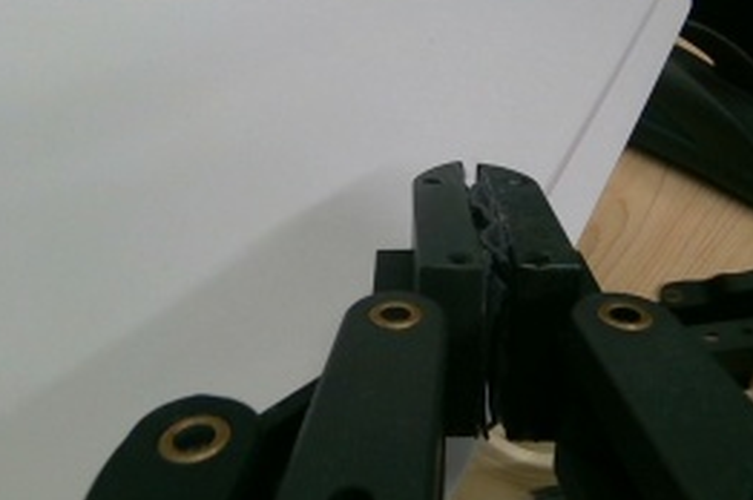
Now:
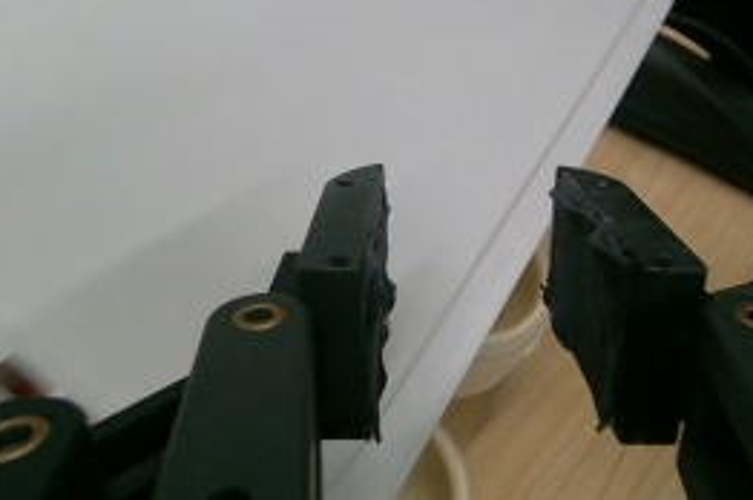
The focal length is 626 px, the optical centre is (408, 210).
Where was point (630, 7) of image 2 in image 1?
[644, 10]
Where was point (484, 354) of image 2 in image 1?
hidden
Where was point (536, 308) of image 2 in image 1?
hidden
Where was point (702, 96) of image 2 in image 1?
[710, 107]
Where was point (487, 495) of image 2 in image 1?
out of view
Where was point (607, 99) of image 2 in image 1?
[612, 122]
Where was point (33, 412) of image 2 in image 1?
on the gripper
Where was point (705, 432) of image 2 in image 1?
on the gripper
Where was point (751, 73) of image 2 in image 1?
out of view
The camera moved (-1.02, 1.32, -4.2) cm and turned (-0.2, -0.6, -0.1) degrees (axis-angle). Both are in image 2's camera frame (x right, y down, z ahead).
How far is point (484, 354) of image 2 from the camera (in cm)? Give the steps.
Same point in image 1: hidden, so can't triangulate
Depth by eye ≈ 25.1 cm
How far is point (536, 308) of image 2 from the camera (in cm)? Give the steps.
Same point in image 1: hidden, so can't triangulate
Depth by eye ≈ 26.2 cm
